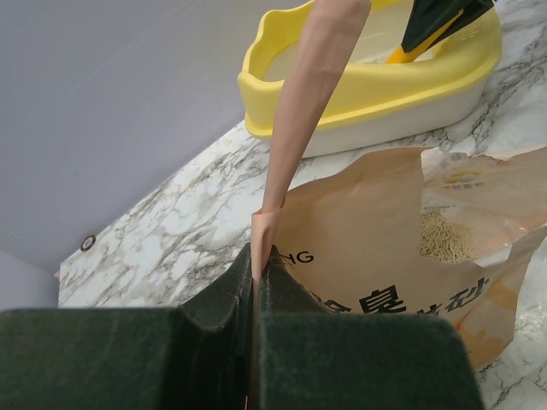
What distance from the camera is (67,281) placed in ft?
2.177

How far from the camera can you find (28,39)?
0.505 meters

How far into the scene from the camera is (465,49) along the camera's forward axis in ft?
1.282

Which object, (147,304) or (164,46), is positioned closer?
(147,304)

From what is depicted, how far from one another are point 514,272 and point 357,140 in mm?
313

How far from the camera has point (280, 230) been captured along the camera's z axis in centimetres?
13.1

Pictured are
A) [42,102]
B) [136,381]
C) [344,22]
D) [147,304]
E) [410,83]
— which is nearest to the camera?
[136,381]

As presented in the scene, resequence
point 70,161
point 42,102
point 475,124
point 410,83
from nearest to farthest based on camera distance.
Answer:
point 410,83
point 475,124
point 42,102
point 70,161

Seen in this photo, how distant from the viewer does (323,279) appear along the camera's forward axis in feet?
0.472

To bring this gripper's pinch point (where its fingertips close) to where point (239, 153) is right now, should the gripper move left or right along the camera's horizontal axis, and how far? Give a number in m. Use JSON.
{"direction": "left", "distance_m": 0.064}

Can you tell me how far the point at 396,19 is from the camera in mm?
581

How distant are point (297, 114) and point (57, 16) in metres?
0.594

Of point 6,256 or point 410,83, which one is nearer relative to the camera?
point 410,83

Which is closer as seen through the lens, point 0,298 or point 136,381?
point 136,381

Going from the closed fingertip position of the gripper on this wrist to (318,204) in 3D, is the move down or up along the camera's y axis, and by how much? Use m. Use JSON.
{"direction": "up", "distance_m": 0.020}

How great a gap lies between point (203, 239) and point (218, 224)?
0.035m

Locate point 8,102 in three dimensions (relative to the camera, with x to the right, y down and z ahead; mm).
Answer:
(-433, -173, 535)

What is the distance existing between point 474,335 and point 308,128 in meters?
0.202

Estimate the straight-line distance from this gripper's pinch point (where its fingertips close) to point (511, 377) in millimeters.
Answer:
267

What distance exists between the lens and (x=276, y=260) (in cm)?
12.2

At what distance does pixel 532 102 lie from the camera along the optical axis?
419mm

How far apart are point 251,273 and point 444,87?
38.9 cm

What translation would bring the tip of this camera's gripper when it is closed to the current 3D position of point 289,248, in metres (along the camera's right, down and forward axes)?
(0.012, -0.003, -0.014)

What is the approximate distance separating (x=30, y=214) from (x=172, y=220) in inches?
11.26

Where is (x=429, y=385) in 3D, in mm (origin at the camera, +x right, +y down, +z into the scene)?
(14, 16, 30)

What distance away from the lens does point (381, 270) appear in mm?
147

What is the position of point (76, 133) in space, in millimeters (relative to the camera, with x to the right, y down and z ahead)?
(-363, -138, 605)
